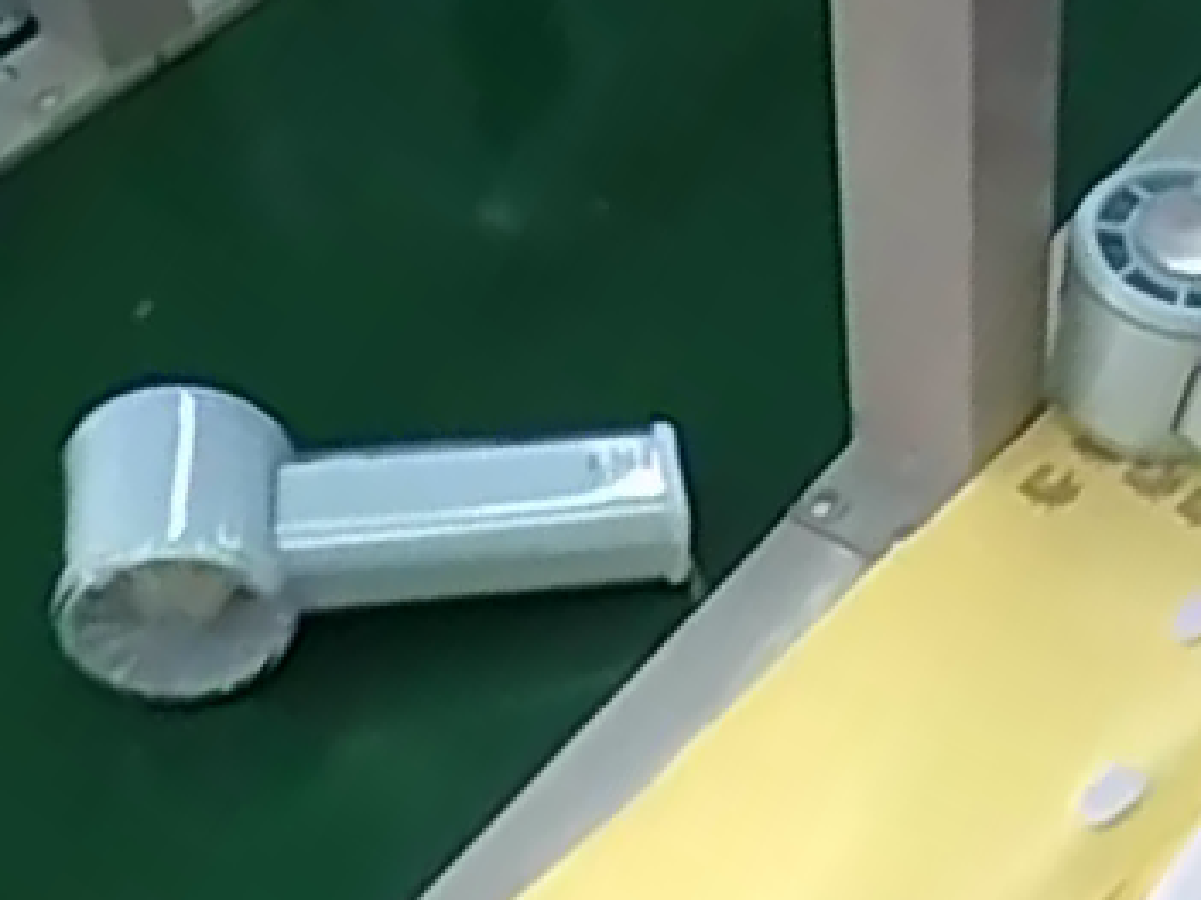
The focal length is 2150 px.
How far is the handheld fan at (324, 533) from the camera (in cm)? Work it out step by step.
Endpoints: (62, 541), (694, 541)
Real size ≈ 15.5 cm
Size in pixels = 694 − 62 = 632 px
Depth = focal length × real size ÷ size in pixels = 2150 × 15.5 ÷ 632 = 52.7 cm
